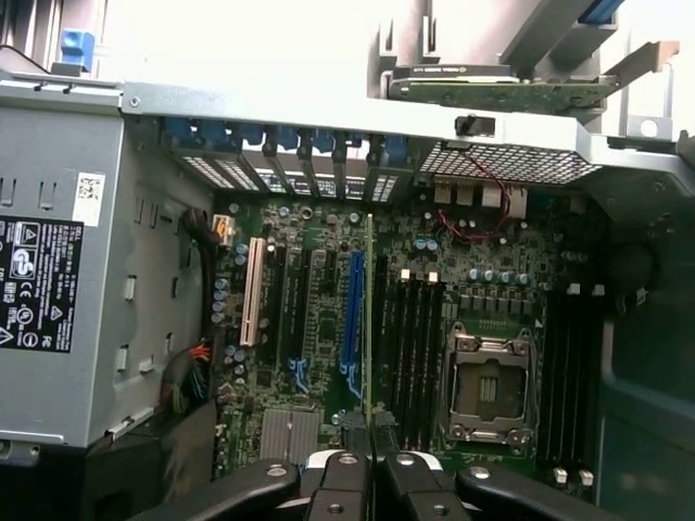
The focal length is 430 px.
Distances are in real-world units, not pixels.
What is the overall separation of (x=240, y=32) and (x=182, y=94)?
0.701 ft

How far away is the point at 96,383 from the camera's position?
208mm

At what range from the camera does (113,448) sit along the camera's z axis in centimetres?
21.3

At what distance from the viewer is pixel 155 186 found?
0.832 feet

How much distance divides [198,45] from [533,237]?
0.338m

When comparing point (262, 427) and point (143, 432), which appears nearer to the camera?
point (143, 432)

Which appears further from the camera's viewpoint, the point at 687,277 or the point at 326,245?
the point at 326,245

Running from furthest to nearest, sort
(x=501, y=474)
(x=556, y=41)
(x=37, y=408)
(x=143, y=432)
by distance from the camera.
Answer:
(x=556, y=41), (x=143, y=432), (x=37, y=408), (x=501, y=474)

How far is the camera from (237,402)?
1.151 ft

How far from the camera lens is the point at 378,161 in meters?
0.249

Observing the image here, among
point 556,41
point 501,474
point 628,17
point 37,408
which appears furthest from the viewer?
point 628,17

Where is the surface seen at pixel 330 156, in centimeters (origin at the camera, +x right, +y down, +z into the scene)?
(-0.9, -6.4, 25.2)

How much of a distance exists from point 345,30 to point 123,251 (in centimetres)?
28.0

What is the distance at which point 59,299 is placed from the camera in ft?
0.682

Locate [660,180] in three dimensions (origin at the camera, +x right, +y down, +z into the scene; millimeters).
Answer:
(178, -48, 239)

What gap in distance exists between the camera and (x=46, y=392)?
206mm

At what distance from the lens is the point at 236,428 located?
13.76 inches

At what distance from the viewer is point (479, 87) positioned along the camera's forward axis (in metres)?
0.303

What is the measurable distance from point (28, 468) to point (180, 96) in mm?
194

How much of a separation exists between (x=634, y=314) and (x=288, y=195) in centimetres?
28.7

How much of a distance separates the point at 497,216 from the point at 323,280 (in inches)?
6.11

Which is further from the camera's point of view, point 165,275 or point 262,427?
point 262,427

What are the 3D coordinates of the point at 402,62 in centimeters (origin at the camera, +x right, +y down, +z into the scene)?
(4.8, -17.7, 37.0)
